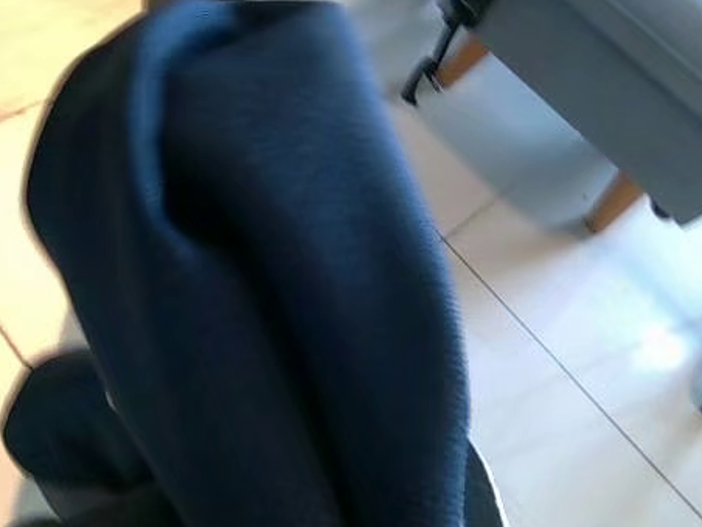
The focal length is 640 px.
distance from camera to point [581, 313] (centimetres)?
About 104.4 cm
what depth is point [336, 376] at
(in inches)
About 2.4 in
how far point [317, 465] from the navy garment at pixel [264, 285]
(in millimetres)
About 18 mm
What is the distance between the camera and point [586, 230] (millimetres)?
About 1135 mm
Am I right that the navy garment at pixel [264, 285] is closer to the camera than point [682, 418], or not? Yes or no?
Yes
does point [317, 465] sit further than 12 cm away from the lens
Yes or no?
No
